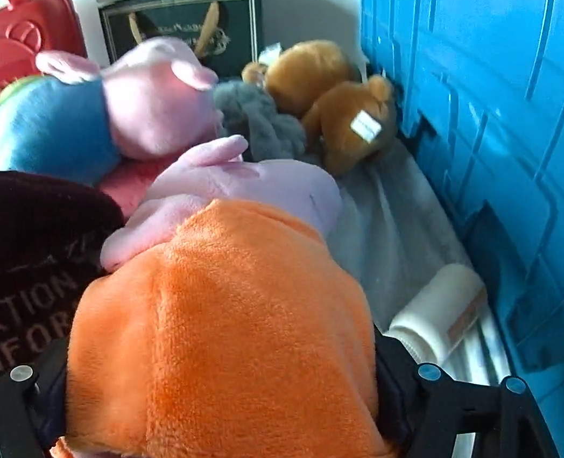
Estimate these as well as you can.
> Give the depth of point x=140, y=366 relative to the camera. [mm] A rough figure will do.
Point x=140, y=366 sits about 73 mm away.
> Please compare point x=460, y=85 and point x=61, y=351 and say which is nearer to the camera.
It's point x=61, y=351.
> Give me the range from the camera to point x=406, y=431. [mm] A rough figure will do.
It's 67 mm away.
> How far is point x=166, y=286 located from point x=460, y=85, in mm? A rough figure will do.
250 mm
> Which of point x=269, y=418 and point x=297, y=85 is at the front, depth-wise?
Point x=269, y=418, I think.
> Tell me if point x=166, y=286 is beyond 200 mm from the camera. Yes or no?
No
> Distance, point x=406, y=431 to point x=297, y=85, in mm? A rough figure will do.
roughly 339 mm
